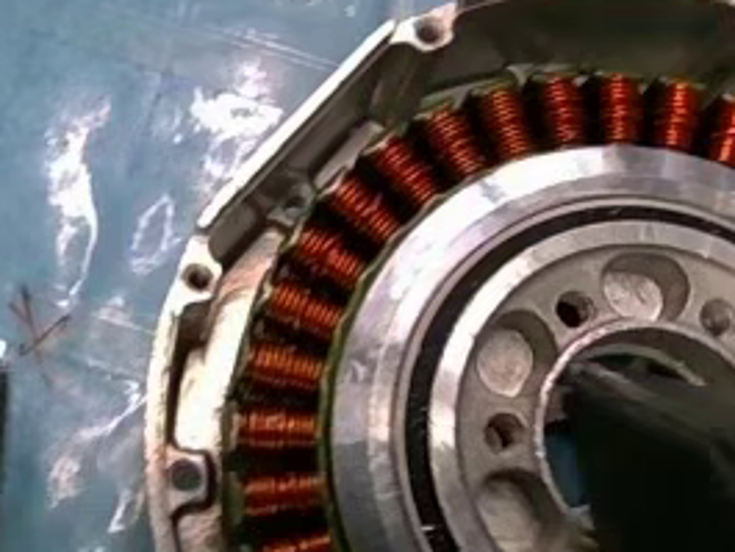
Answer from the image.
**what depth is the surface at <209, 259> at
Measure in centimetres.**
Roughly 10.6 centimetres.

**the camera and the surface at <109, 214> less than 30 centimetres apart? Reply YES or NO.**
YES

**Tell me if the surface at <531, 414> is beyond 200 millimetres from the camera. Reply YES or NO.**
NO

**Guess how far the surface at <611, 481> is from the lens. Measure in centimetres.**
I'd say 9.9 centimetres.

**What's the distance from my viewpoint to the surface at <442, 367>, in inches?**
Looks like 4.3 inches.

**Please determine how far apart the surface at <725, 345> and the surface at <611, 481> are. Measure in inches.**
Straight line: 1.0 inches.

